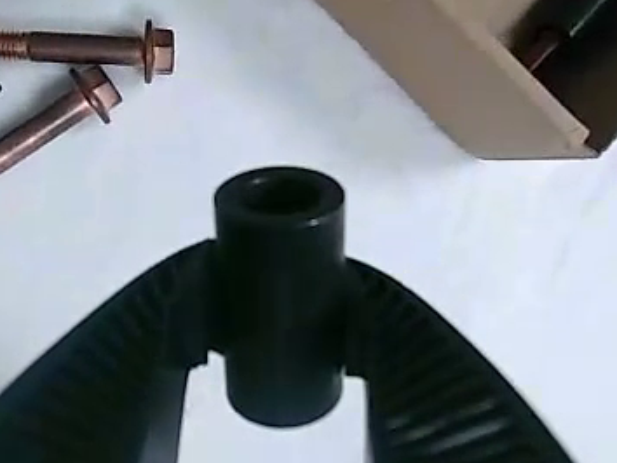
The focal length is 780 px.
[request] What's the 3D distance pixel (18, 141) to pixel (243, 194)?
[reply] Close to 5.5 in.
[request] depth check: pixel (128, 369) vs pixel (18, 141), which is farther
[reply] Pixel (18, 141) is the farther one.
[request] At what distance from the camera does pixel (243, 194) appear?
[reply] It's 5.0 in away.
[request] In the actual world, pixel (454, 119) is how far from pixel (128, 369)?
[reply] Close to 7.9 in.
[request] From where this photo was taken, how far away is pixel (126, 248)?
[reply] I'd say 10.3 in.
[request] Find the distance between pixel (454, 119) and the camera.
[reply] Maybe 11.0 in.
[request] Give the depth of pixel (344, 108) relative to the camera.
[reply] Depth: 11.1 in.
[request] What depth does the camera see pixel (424, 279) at?
[reply] Its depth is about 11.6 in.
